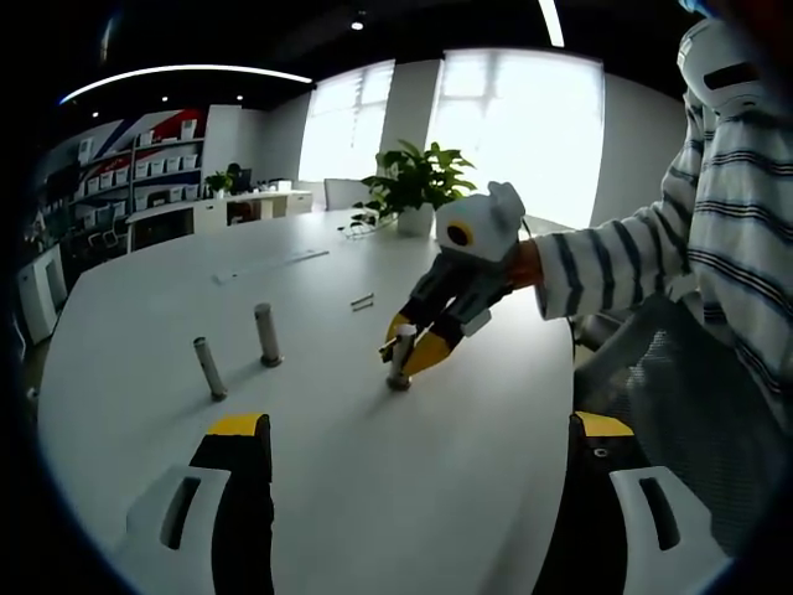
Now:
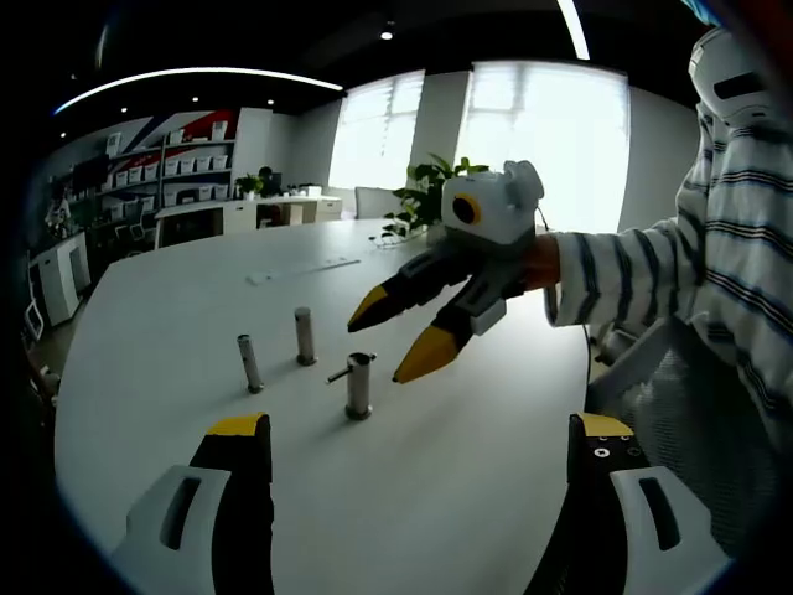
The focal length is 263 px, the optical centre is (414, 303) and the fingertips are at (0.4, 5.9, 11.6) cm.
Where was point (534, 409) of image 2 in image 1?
[523, 400]
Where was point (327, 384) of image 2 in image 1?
[298, 384]
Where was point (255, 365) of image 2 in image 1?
[216, 370]
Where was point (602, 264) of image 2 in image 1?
[582, 260]
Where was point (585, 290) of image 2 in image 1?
[568, 286]
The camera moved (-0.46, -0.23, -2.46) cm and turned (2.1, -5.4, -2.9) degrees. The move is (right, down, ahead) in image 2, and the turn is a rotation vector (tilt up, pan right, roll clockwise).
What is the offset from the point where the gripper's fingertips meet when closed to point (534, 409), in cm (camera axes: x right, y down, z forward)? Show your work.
Match in image 1: (523, 400)
Lens distortion: too large to triangulate
Estimated depth ≈ 26.2 cm
Right of the camera ≈ 13.8 cm
Down from the camera ≈ 12.2 cm
Offset = (right, down, depth) − fingertips = (13.8, 12.2, 26.2) − (0.4, 5.9, 11.6) = (13.4, 6.3, 14.6) cm
Is that point where the fingertips would close? no
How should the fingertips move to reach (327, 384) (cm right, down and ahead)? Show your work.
Match in image 1: (298, 384)
Lens distortion: small
Corrected for the turn = (298, 384) rotated by (-2.1, 5.4, 2.9) degrees = (321, 386)
Parallax in x = 321 − 327 = -6 px, too small to triangulate
Estimated depth ≈ 25.9 cm
Right of the camera ≈ -9.2 cm
Down from the camera ≈ 8.6 cm
Offset = (right, down, depth) − fingertips = (-9.2, 8.6, 25.9) − (0.4, 5.9, 11.6) = (-9.6, 2.7, 14.3) cm
Is that point where the fingertips would close? no
